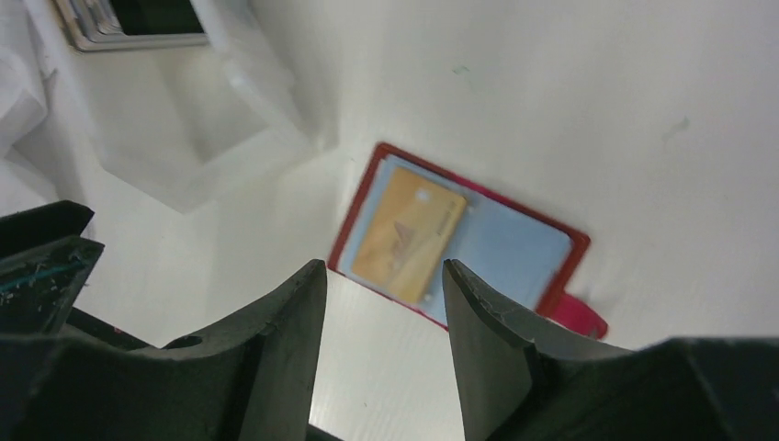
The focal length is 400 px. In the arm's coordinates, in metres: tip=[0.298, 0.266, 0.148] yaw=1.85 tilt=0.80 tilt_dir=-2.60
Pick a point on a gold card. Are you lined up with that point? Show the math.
Gold card: pixel (417, 213)
Where the gripper would land if it went straight down: (434, 224)
Gap right in the image ≈ -0.013 m
Gap up in the image ≈ 0.007 m
Image right, in the arm's axes = (cos(yaw), sin(yaw)) = (cos(1.85), sin(1.85)) = (-0.276, 0.961)
Image up, in the arm's axes = (-sin(yaw), cos(yaw)) = (-0.961, -0.276)
Move = gap right * image right + gap up * image up = -0.013 * (-0.276, 0.961) + 0.007 * (-0.961, -0.276) = (-0.003, -0.014) m
Target = tip + move = (0.298, 0.266) + (-0.003, -0.014) = (0.295, 0.252) m
Distance to move = sqrt((-0.003)^2 + (-0.014)^2) = 0.014 m
Lined up (within 0.02 m)? 0.014 < 0.02, so yes
